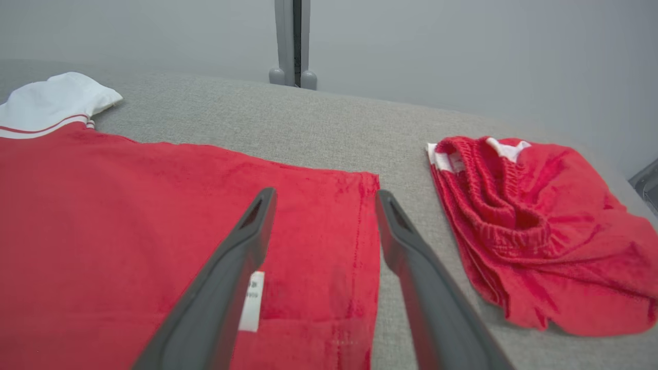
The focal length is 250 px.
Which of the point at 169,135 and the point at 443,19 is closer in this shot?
the point at 169,135

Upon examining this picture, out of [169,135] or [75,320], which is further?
[169,135]

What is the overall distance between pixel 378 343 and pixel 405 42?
0.556 m

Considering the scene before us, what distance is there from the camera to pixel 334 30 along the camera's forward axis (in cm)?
52.5

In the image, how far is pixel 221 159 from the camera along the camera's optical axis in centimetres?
20.1

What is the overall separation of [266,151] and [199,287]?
17.9cm

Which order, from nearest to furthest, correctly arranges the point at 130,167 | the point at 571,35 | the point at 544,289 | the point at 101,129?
the point at 544,289, the point at 130,167, the point at 101,129, the point at 571,35

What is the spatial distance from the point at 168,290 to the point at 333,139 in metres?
0.183

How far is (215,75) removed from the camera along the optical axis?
62.5cm

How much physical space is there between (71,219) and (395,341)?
0.719 feet

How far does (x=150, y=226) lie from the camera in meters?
0.165

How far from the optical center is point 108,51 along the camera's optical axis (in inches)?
24.12

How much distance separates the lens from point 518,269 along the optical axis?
0.165 metres

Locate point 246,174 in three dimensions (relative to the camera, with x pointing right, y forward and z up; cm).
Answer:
(-6.3, 19.7, 0.6)

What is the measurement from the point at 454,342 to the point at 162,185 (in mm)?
202

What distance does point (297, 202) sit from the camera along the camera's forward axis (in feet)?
0.620

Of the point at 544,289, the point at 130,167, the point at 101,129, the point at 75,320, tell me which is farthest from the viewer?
the point at 101,129

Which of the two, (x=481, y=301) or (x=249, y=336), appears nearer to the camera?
(x=249, y=336)

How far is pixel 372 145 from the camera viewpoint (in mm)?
254

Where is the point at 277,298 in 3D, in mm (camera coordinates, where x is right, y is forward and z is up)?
(-29, 143, -67)

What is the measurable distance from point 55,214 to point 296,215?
0.162 metres

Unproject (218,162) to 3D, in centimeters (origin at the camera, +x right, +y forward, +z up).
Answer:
(-8.6, 19.9, 1.5)

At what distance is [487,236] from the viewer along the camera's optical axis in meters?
0.156
